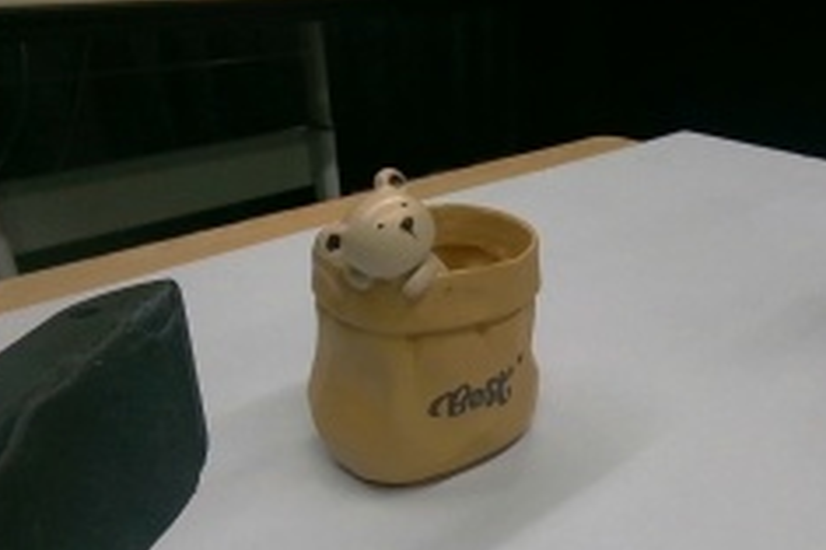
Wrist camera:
> The pot — how wide is it in reality in cm? Just the number.
7.3
> Let me know the depth of the pot. (in cm) Just the number.
24.1
